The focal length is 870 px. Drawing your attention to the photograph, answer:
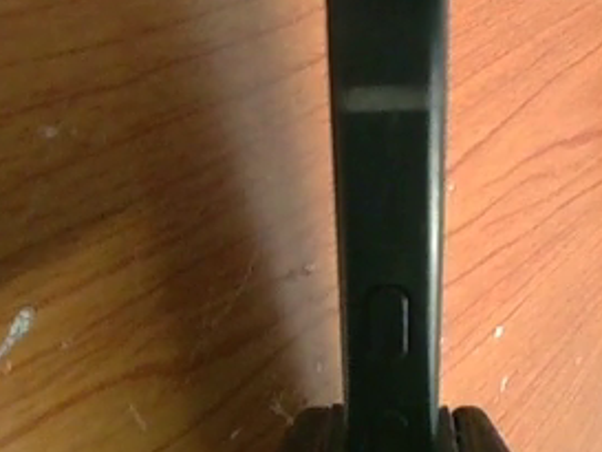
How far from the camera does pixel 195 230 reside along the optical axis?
13.1cm

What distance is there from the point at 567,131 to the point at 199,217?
0.154 meters

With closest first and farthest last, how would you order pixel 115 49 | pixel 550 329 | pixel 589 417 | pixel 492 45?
pixel 115 49
pixel 492 45
pixel 550 329
pixel 589 417

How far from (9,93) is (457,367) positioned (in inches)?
5.61

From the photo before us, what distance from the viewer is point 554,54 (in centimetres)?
23.0

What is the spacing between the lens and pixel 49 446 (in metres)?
0.117

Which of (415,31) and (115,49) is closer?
(415,31)

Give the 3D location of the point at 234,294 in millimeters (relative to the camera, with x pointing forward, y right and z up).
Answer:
(141, -10, -11)

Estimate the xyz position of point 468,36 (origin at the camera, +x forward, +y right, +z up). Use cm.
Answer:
(18.9, 3.8, 4.3)

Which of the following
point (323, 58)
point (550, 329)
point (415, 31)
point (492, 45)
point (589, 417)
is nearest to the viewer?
point (415, 31)

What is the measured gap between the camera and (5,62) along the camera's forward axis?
0.330 feet

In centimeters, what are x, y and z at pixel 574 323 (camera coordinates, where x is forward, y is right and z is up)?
(28.1, 9.0, -3.2)

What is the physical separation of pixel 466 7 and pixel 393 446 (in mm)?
130

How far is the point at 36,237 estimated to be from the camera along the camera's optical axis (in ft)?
0.357

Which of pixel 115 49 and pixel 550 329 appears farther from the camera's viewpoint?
pixel 550 329

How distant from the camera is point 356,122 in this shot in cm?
6.5

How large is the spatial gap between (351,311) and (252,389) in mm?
79

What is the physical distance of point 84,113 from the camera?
0.363 ft

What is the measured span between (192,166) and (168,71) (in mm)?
15

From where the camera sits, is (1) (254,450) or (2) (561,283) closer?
(1) (254,450)

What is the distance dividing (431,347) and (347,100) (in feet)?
0.077

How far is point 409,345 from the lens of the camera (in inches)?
2.93

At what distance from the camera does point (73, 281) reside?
0.115m
